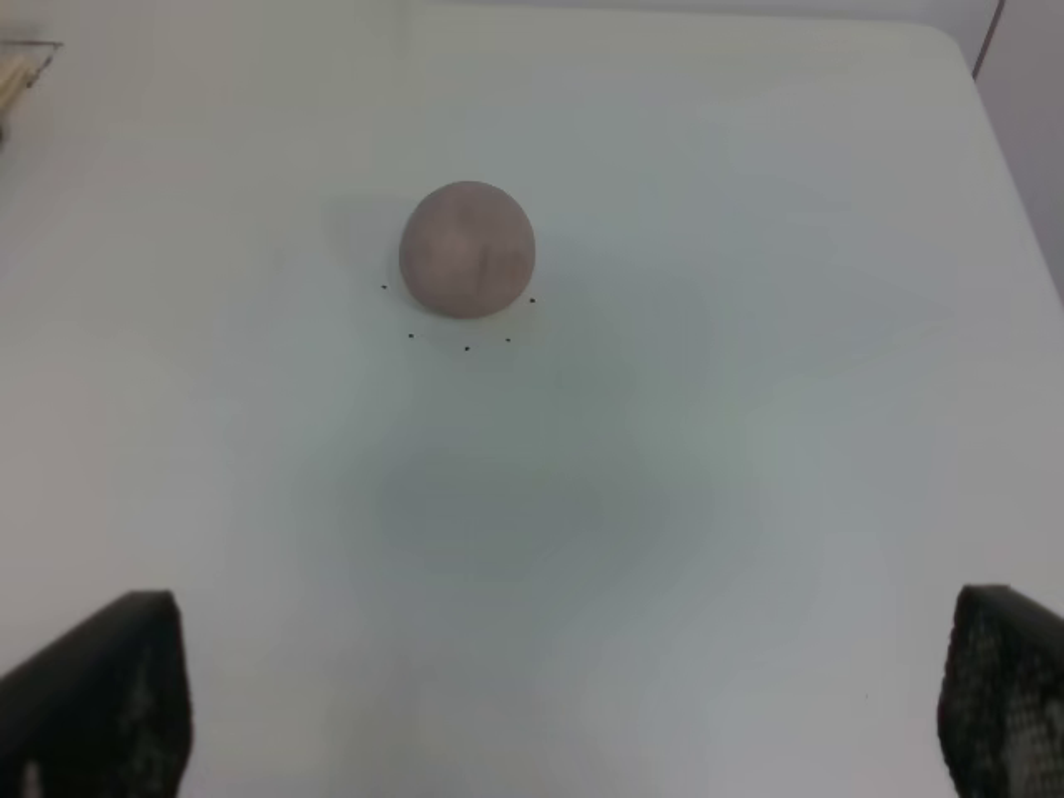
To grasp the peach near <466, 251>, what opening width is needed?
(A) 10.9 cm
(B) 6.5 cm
(B) 6.5 cm
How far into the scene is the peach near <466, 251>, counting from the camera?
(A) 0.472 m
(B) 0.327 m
(A) 0.472 m
